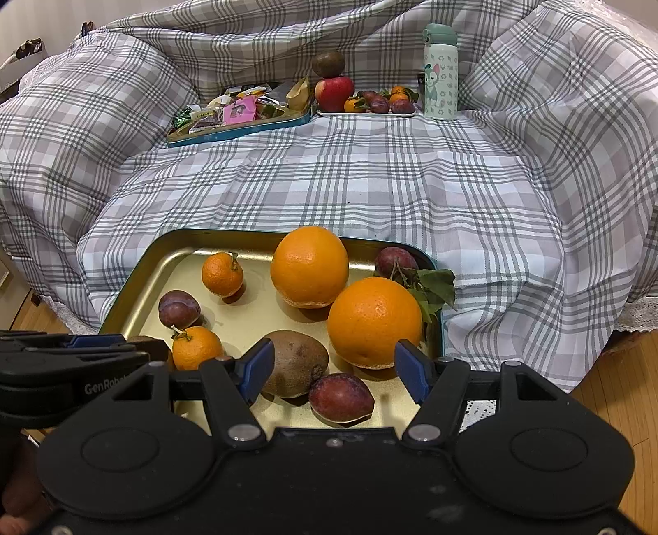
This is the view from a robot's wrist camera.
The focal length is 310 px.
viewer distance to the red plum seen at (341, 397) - 188 mm
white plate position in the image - (366, 114)
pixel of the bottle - (441, 72)
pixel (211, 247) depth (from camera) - 327 mm
